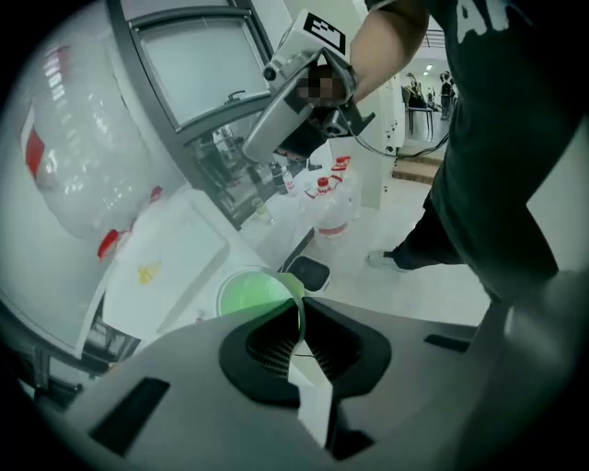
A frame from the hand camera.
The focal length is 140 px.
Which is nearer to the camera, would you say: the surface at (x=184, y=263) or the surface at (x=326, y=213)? The surface at (x=184, y=263), it seems.
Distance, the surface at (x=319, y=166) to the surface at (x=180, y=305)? About 1358 mm, straight-line.
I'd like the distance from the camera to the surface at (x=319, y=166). I'd estimate 1225 mm.
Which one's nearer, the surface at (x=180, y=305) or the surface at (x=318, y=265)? That would be the surface at (x=180, y=305).
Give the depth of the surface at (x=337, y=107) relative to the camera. The camera is 130 mm from the surface at (x=337, y=107).
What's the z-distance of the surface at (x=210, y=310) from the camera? I'd say 258 mm.
